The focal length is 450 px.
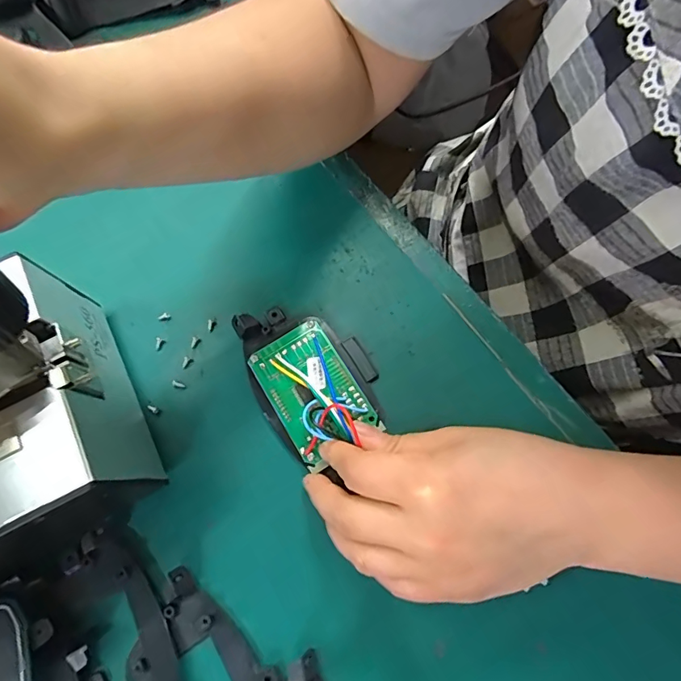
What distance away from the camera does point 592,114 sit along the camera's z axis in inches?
8.61

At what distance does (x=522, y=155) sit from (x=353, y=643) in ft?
1.024

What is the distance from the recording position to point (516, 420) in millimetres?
260

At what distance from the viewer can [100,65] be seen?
0.462 ft

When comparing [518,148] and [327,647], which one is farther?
[518,148]

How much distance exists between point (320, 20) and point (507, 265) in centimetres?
25.2

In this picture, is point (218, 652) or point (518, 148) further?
point (518, 148)

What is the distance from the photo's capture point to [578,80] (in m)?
0.221

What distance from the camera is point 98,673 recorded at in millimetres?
234

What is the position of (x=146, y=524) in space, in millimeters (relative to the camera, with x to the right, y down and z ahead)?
(-112, 106, 257)

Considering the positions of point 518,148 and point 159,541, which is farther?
point 518,148

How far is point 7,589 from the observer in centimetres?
23.5

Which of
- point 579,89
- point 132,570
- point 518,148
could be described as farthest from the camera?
point 518,148

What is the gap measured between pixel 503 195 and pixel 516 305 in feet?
0.305

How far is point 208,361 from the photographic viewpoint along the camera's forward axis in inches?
11.13

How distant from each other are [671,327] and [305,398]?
236 mm

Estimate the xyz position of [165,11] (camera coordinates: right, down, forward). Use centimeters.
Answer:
(-14.5, -27.4, 37.0)

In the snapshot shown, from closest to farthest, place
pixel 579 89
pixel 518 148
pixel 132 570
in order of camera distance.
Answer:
pixel 579 89, pixel 132 570, pixel 518 148

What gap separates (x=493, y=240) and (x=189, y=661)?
0.377 meters

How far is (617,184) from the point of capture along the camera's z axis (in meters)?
0.226

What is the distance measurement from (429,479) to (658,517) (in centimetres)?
10.4

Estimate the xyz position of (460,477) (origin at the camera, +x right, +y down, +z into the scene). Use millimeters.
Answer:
(50, 57, 186)

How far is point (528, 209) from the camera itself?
32.0 centimetres
